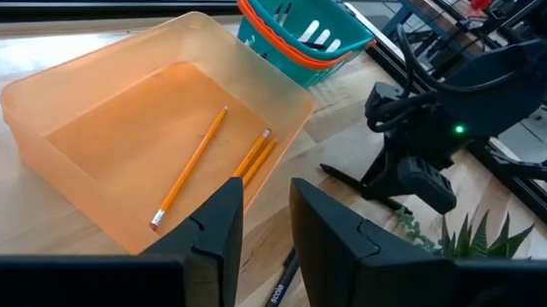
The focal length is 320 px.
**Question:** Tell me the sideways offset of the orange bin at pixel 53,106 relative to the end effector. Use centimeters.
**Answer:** It's 17.0 centimeters left.

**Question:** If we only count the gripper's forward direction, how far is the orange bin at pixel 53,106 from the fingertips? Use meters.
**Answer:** 0.164 meters in the pointing direction.

